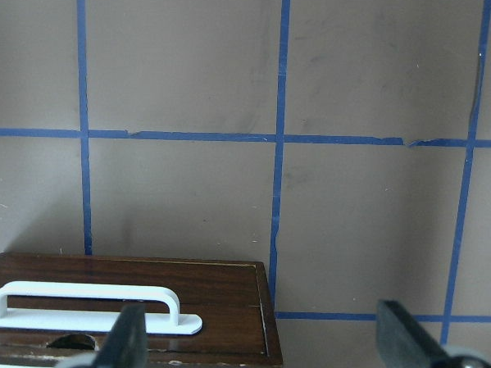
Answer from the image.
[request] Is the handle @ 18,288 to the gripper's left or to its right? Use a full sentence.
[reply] For alignment with the handle @ 18,288, the direction of travel is left.
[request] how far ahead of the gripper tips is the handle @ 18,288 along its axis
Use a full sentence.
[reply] The forward distance from the fingertips along the gripper's pointing direction to the handle @ 18,288 is 17.5cm.
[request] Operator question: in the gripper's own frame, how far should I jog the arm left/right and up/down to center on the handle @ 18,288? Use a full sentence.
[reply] The sideways and vertical offset from the gripper's axis to the handle @ 18,288 is 20.3cm left and 6.2cm down.
